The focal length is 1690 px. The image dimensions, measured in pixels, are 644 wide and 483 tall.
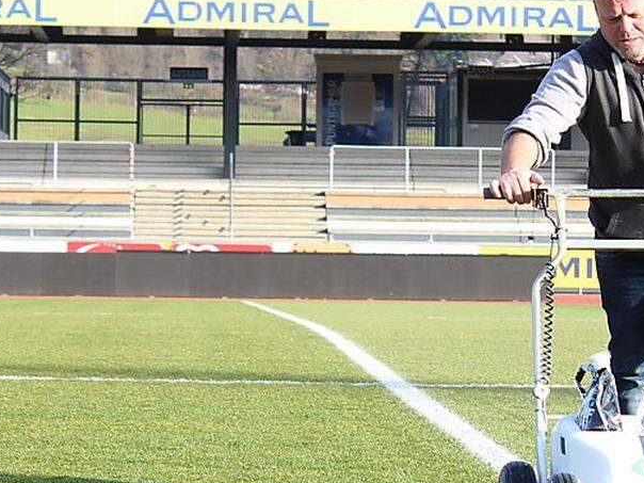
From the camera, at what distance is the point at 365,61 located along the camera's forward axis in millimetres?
38261

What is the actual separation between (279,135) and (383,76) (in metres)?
3.84

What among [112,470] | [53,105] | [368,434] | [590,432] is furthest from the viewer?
[53,105]

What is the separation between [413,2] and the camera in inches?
1314

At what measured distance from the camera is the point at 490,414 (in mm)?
8663

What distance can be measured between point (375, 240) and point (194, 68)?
344 inches

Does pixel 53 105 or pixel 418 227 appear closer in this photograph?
pixel 418 227

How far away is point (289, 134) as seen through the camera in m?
39.7

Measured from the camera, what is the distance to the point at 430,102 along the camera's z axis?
39.3 metres

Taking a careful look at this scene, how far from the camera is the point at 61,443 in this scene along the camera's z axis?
24.4 feet

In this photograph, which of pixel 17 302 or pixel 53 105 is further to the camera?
pixel 53 105

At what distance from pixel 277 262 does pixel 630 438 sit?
24.2m

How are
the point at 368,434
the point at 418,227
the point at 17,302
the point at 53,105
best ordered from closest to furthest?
the point at 368,434, the point at 17,302, the point at 418,227, the point at 53,105

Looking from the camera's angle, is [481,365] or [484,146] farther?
[484,146]

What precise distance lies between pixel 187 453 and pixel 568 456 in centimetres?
281

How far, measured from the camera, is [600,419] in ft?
15.4

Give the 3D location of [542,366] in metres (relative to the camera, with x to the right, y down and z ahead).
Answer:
(0.63, 0.35, 4.79)

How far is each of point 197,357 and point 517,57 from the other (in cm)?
5988

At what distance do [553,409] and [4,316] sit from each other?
11447 millimetres

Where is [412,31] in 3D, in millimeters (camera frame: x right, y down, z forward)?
(1791, -4175, 33509)

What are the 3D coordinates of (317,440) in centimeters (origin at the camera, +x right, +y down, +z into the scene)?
(-2, 89, 754)

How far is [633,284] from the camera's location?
16.8 feet

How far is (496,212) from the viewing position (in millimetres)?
33424
